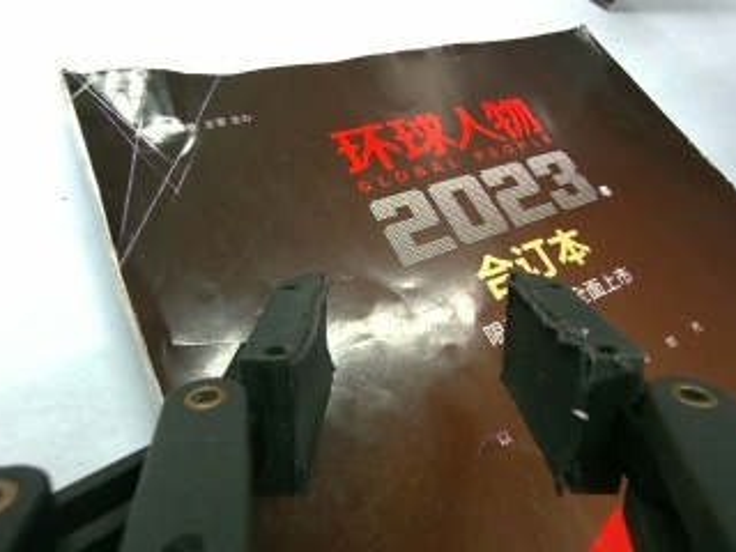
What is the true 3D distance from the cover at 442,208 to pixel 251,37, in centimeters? around 9.3 cm
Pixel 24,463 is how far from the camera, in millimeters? around 97 mm
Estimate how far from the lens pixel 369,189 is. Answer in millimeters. around 144 mm
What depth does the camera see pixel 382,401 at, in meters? around 0.116 m
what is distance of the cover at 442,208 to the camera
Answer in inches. around 5.8 in
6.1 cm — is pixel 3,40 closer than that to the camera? no
